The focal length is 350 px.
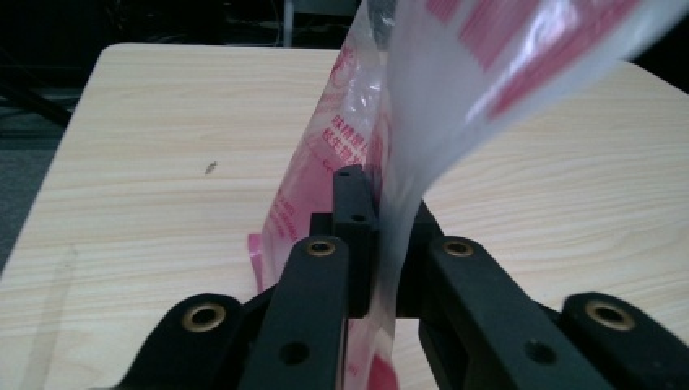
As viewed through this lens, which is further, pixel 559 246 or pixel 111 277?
pixel 559 246

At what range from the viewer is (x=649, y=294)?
10.01 inches

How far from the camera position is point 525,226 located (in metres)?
0.285

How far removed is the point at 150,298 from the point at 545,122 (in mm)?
432

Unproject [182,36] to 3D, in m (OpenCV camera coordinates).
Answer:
(-0.716, -0.703, 1.552)

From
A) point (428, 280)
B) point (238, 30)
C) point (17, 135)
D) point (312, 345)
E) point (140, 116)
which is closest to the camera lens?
point (312, 345)

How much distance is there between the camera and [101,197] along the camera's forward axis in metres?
0.242

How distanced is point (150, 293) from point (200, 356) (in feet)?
0.585

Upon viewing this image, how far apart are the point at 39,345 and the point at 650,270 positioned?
40.2 centimetres

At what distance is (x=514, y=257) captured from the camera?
260mm

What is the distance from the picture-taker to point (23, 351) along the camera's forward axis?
0.172 meters

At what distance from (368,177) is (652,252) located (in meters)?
0.312

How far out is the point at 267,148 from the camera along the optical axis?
0.995 ft

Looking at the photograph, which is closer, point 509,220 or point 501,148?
point 509,220

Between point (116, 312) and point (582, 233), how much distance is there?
338 mm

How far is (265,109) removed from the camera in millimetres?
344

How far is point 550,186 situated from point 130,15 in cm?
178.4

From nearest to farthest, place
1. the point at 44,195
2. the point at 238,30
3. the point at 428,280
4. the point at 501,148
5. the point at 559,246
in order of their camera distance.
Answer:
the point at 428,280
the point at 44,195
the point at 559,246
the point at 501,148
the point at 238,30

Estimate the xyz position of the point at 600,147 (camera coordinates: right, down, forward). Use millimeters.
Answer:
(287, -54, 392)

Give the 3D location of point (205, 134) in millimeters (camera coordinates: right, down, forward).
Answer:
(-120, -53, 305)

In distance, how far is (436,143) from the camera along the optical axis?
0.248 ft

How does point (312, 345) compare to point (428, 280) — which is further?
point (428, 280)

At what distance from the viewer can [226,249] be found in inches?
9.01
